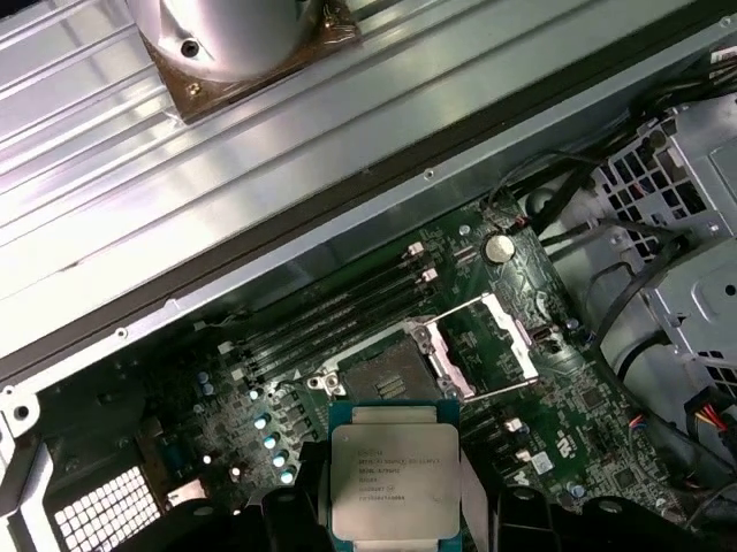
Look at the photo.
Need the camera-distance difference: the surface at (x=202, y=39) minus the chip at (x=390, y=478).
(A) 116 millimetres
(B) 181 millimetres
(B) 181 millimetres

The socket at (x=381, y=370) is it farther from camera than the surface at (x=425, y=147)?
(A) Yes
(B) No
(A) Yes

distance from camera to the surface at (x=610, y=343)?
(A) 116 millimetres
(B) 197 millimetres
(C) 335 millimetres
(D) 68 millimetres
(C) 335 millimetres

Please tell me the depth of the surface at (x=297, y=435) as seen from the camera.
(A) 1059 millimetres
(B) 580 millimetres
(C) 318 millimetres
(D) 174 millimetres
(C) 318 millimetres

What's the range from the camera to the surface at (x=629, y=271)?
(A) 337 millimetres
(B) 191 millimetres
(A) 337 millimetres

